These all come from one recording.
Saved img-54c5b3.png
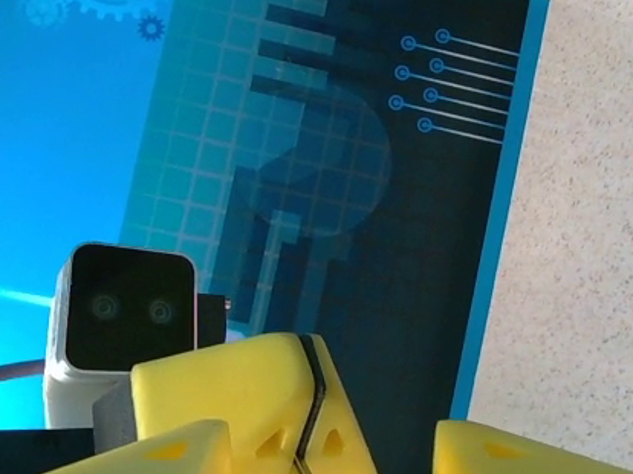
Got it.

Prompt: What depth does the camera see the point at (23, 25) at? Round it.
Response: 26 inches

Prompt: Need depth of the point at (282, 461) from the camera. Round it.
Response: 4 inches

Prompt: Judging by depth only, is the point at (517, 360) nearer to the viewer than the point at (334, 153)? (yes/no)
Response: yes

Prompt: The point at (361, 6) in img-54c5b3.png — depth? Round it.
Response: 28 inches

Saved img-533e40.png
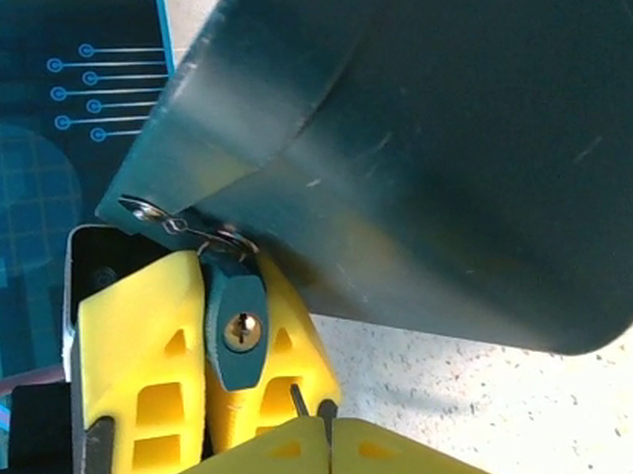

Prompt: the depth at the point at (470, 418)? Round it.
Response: 10 inches

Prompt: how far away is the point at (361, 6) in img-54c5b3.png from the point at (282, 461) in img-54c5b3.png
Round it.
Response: 26 inches

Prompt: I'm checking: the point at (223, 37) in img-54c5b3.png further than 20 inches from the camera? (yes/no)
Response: yes

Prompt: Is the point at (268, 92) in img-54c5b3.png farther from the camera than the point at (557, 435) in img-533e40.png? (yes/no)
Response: yes

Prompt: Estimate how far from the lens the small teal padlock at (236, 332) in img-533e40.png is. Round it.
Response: 5 inches

